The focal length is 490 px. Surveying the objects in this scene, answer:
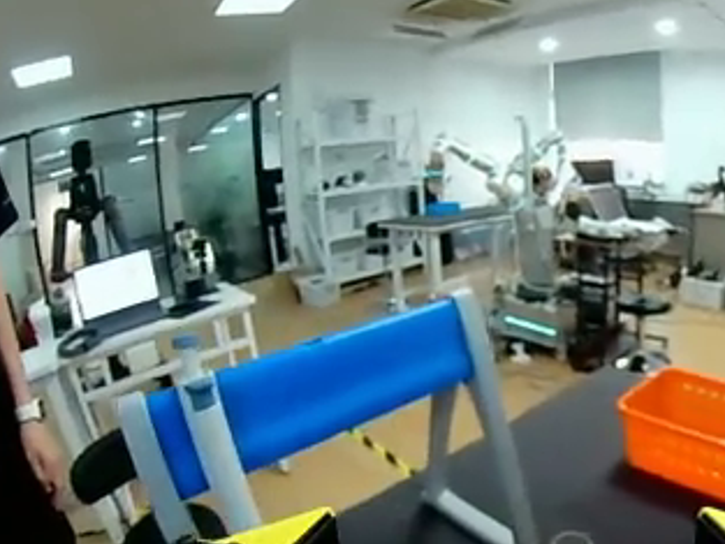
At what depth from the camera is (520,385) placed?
2406 millimetres

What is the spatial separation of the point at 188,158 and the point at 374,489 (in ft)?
16.03

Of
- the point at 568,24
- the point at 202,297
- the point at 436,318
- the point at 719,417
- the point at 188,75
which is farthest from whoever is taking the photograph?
the point at 188,75

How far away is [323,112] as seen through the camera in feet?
15.59

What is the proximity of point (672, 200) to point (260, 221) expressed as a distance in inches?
185.87

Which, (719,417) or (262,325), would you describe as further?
(262,325)

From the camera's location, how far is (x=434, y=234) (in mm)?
3262

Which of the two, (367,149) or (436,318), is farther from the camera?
(367,149)

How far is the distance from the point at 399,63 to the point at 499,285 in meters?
2.96

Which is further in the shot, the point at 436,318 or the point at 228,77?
the point at 228,77

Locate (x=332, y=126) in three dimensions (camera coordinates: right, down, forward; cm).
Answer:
(-36.0, -144.9, 481.0)

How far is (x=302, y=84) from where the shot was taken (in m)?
4.68

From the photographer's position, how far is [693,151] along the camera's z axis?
4.33 metres

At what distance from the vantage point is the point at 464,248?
5.56 metres

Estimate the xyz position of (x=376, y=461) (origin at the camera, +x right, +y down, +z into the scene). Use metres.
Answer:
(0.032, 0.777, 1.939)

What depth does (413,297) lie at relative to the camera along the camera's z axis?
4.18 metres

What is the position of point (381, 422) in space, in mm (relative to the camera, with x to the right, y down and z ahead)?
(71, 707, 2265)

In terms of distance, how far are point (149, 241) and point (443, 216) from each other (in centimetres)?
357.8

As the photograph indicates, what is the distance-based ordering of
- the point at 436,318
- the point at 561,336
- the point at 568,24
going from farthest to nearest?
the point at 568,24 → the point at 561,336 → the point at 436,318

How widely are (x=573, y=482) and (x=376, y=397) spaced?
32.7 centimetres

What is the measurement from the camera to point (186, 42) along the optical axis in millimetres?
4186

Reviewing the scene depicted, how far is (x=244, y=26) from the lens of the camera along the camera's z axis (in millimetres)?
4054

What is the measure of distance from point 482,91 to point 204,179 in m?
3.46
